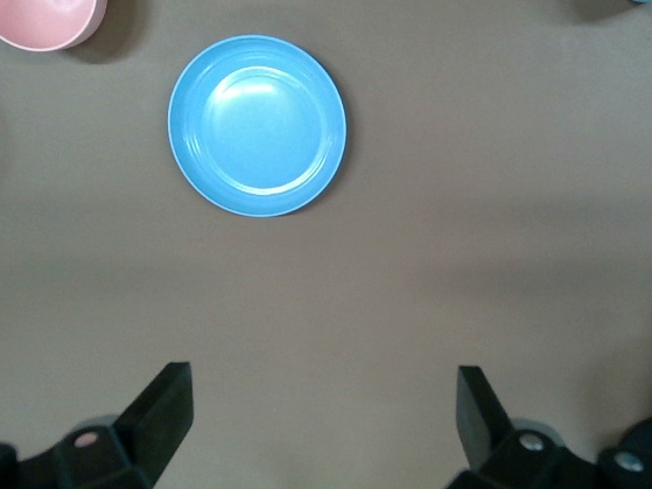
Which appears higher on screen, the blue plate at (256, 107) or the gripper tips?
The blue plate at (256, 107).
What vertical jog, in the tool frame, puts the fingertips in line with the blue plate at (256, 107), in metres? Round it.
Up: 0.14 metres.
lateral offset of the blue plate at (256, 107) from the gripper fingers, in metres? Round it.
Left: 0.10 metres.
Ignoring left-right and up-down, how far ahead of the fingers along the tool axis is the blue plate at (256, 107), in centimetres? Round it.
Approx. 37 centimetres.
